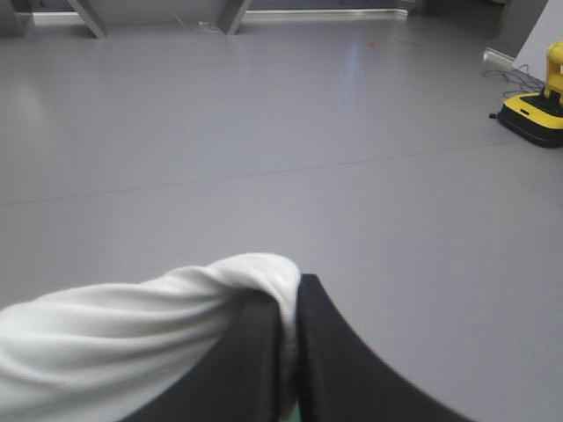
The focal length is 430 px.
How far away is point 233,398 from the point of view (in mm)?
65

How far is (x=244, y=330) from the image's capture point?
0.289 ft

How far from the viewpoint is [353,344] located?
83 mm

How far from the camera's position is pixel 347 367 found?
75 millimetres

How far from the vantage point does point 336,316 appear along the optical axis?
93mm

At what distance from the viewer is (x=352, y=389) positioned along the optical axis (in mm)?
68

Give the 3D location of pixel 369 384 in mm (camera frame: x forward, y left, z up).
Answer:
(69, -14, -31)

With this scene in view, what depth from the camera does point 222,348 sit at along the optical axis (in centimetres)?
8.2

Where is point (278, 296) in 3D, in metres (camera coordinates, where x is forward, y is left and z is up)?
(0.102, 0.001, -0.025)

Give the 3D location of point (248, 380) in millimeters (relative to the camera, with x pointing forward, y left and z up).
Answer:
(70, 5, -30)

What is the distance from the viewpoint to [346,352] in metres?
0.08

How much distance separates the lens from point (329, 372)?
73mm
